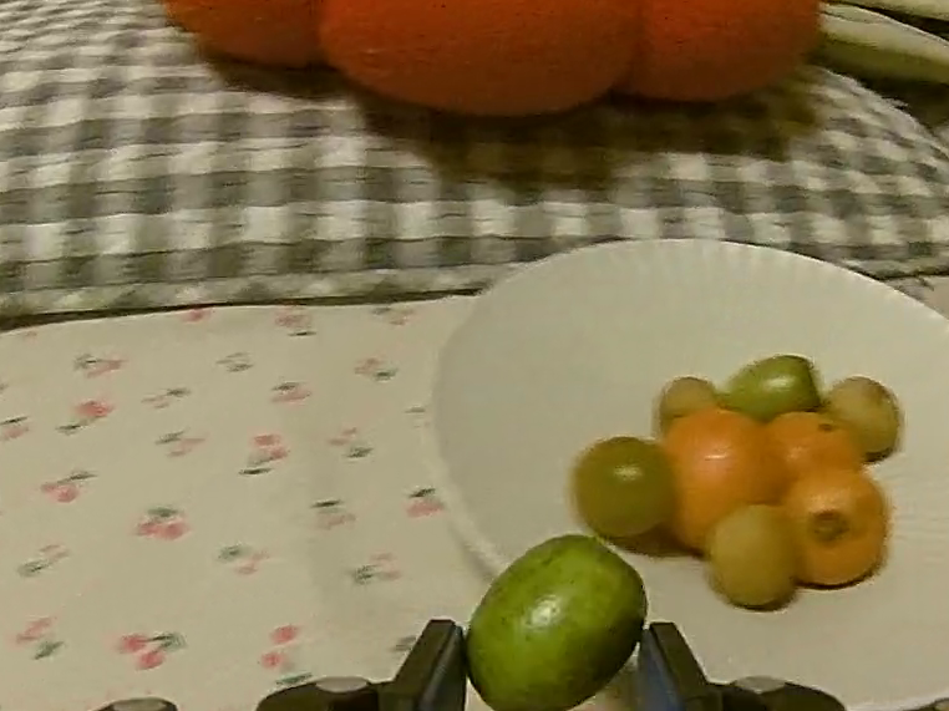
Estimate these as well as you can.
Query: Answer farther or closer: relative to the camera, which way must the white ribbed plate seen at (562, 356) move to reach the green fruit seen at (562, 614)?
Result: closer
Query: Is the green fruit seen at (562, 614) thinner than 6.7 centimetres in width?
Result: yep
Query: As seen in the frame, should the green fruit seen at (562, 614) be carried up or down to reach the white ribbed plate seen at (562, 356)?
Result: up
